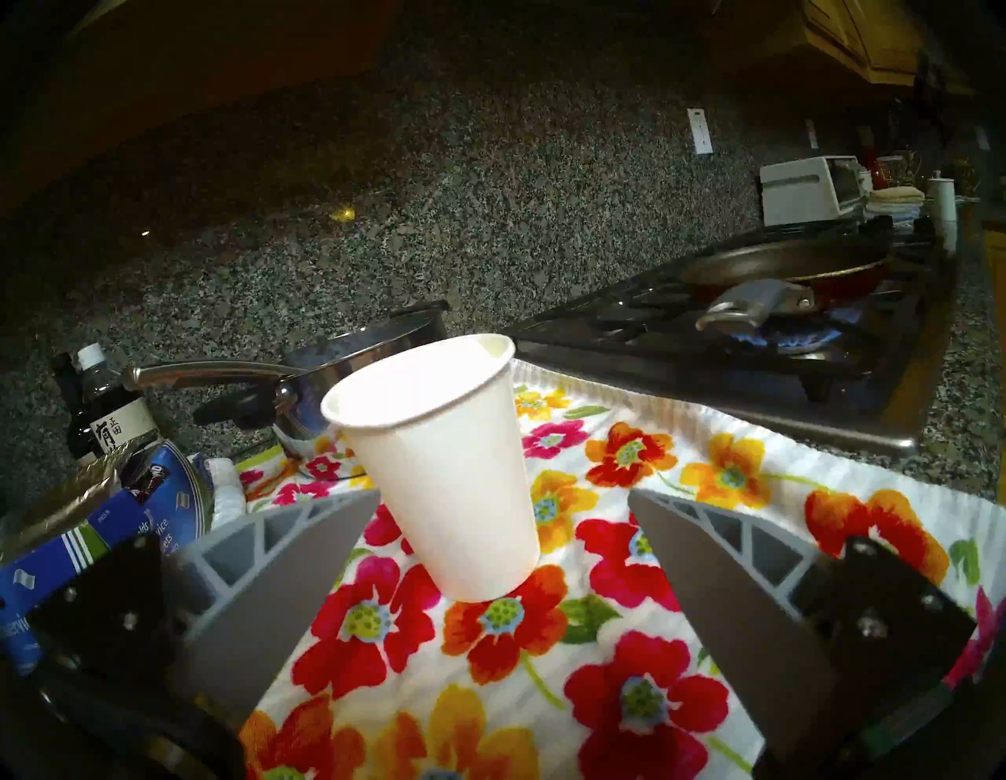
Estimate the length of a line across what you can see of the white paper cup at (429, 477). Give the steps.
Actual span ≈ 12.1 cm
Edge pixels: (413, 348), (444, 595)
Span in the image = √((444 - 413)² + (595 - 348)²) = 249 px
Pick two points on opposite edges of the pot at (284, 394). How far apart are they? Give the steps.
Actual span ≈ 7.7 cm
Edge pixels: (288, 354), (307, 442)
Span in the image = √((307 - 288)² + (442 - 354)²) = 90 px
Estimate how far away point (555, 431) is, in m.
0.302
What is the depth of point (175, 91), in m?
0.326
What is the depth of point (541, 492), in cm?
23.5
